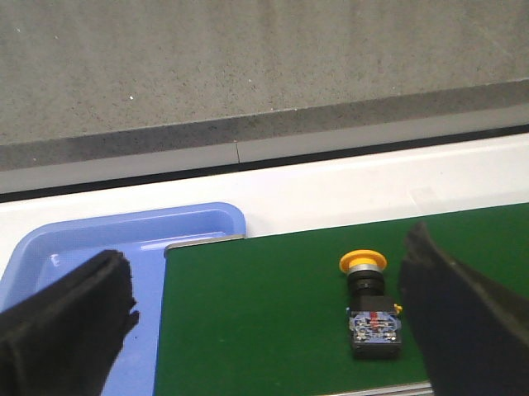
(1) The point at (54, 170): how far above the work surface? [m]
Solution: ~0.041 m.
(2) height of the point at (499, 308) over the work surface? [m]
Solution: ~0.316 m.
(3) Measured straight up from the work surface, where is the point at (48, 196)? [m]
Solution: ~0.000 m.
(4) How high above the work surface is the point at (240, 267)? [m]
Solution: ~0.068 m.
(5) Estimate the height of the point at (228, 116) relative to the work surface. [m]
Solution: ~0.093 m.
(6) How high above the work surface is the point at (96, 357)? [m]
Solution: ~0.299 m.
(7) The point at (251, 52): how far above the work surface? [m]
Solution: ~0.091 m.
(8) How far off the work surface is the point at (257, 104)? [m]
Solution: ~0.093 m.
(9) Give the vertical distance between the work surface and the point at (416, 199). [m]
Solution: ~0.000 m.
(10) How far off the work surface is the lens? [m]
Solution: ~0.386 m.
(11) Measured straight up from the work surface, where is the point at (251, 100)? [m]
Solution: ~0.093 m.
